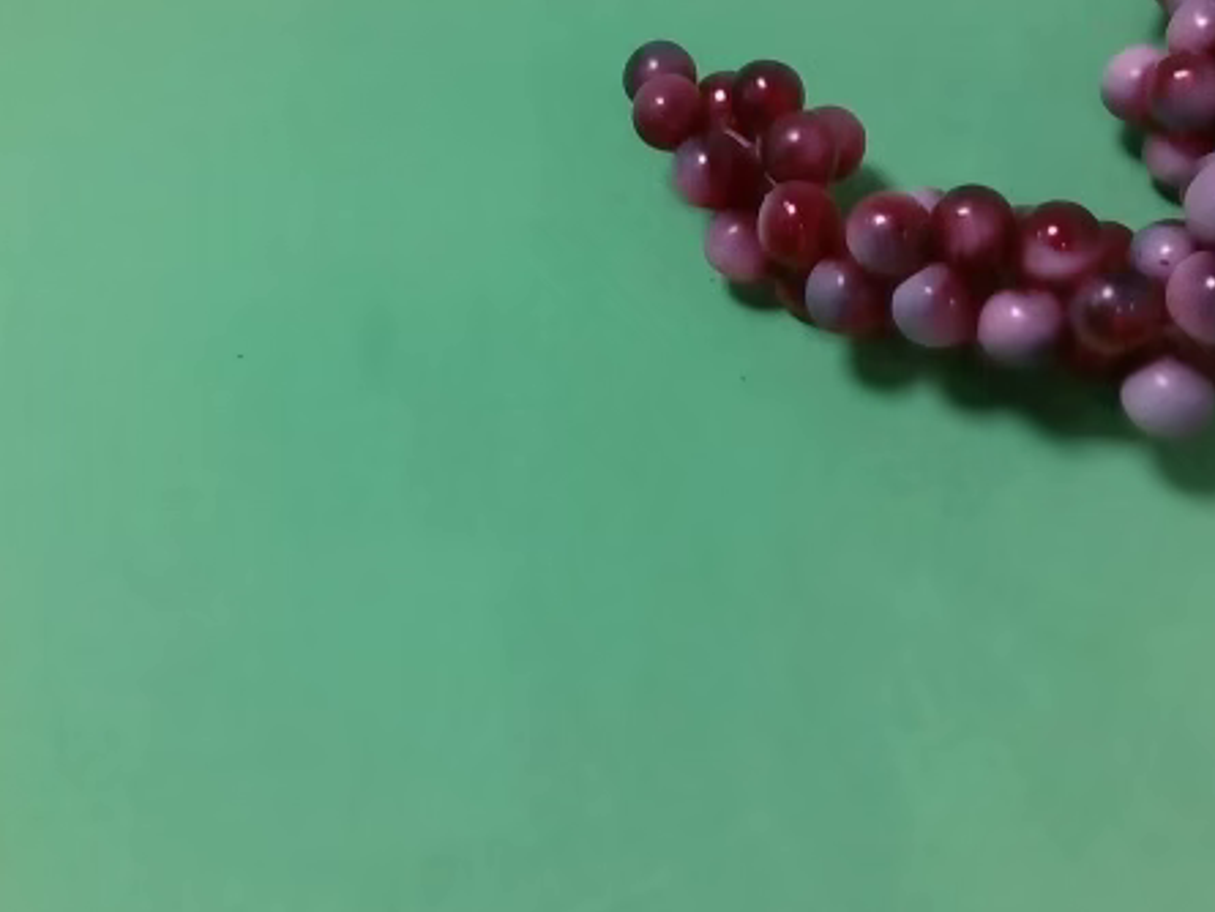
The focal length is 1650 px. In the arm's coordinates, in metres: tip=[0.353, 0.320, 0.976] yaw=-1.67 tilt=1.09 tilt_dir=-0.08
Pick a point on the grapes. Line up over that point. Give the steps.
Grapes: pixel (1006, 249)
Going straight down, the gripper lands: below the image
Error right in the image ≈ 0.089 m
Error up in the image ≈ 0.166 m
Image right, in the arm's axes = (cos(yaw), sin(yaw)) = (cos(-1.67), sin(-1.67)) = (-0.099, -0.995)
Image up, in the arm's axes = (-sin(yaw), cos(yaw)) = (0.995, -0.099)
Move = error right × image right + error up × image up = 0.089 × (-0.099, -0.995) + 0.166 × (0.995, -0.099) = (0.156, -0.105) m
New position = tip + move = (0.353, 0.320) + (0.156, -0.105) = (0.509, 0.215) m
Distance to move = √(0.156² + (-0.105)²) = 0.188 m
Lined up to begin with (within 0.02 m)? 0.188 ≥ 0.02, so no
